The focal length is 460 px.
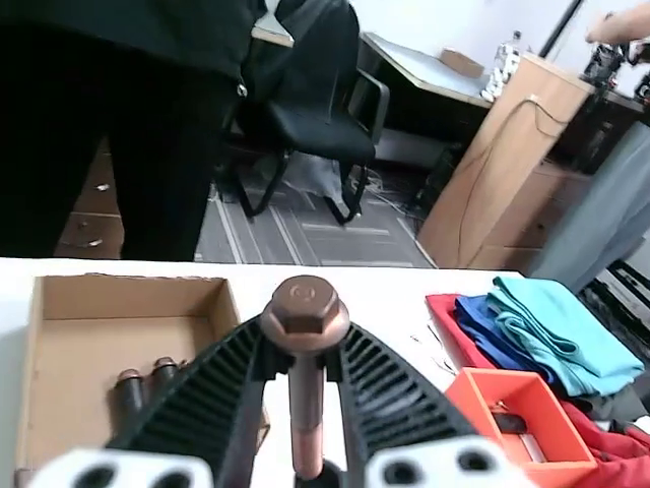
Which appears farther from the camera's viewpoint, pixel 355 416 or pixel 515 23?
pixel 515 23

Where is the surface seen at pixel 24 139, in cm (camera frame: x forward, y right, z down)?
(71.0, -46.5, -16.0)

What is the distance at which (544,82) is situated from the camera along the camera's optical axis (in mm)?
1675

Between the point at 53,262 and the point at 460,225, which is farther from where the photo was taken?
the point at 460,225

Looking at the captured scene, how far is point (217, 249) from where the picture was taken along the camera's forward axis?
5.296 feet

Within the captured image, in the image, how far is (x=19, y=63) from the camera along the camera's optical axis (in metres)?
0.634

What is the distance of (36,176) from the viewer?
754 mm

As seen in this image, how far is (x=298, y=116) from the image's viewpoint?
184.6 centimetres

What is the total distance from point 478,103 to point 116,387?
1855 mm

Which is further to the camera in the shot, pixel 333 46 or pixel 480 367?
pixel 333 46

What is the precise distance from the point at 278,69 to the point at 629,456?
65.19 inches

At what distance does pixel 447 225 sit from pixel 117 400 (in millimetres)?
1864

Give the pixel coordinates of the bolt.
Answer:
[305, 311]

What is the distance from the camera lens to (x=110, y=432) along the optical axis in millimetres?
337

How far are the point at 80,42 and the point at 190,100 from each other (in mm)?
170

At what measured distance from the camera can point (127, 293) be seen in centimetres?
39.9

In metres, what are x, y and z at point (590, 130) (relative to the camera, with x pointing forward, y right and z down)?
(1.796, 1.034, -0.438)

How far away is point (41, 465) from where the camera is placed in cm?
30.4
